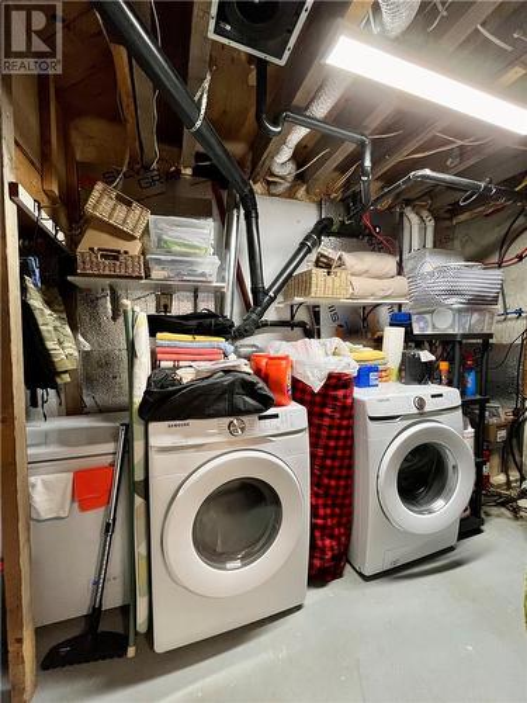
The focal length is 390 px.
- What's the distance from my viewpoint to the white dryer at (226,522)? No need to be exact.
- The image puts the white dryer at (226,522) at a depth of 6 feet.
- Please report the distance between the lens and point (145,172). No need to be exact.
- The camera is separated from point (145,172) by 8 feet.
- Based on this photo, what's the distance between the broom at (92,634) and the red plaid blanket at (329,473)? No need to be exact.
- The direct distance between the broom at (92,634) and the red plaid blanket at (329,473) works out to 4 feet.
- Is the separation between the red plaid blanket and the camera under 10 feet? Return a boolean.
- true
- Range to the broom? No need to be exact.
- The broom lies at roughly 5 feet from the camera.
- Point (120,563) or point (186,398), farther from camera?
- Depth comparison of point (120,563) and point (186,398): the farther is point (120,563).
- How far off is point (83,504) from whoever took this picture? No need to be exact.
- From the lens, point (83,504) is about 5 feet away.
